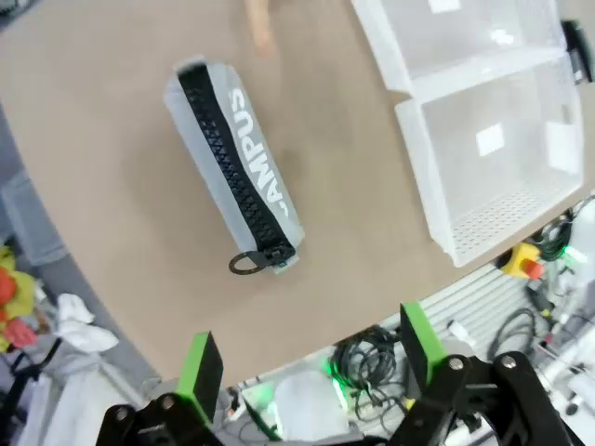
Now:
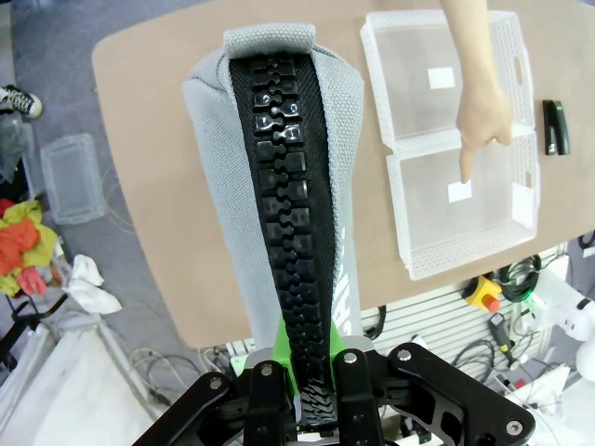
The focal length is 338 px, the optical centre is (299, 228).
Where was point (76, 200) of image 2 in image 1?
[47, 236]
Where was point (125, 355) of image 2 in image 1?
[135, 389]
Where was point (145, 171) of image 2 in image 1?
[74, 190]
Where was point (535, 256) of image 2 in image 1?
[572, 206]
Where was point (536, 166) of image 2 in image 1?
[574, 96]
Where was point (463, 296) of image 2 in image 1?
[498, 266]
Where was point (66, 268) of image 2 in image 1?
[51, 312]
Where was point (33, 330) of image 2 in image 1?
[36, 380]
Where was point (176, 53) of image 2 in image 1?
[86, 25]
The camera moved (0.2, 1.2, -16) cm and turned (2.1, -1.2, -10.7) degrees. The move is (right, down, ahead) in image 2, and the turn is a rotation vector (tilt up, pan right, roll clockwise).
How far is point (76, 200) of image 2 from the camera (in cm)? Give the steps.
Match in image 1: (47, 236)
Lens distortion: too large to triangulate
Estimated depth ≈ 132.2 cm
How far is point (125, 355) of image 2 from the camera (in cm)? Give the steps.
Match in image 1: (135, 389)
Lens distortion: too large to triangulate
Estimated depth ≈ 165.8 cm
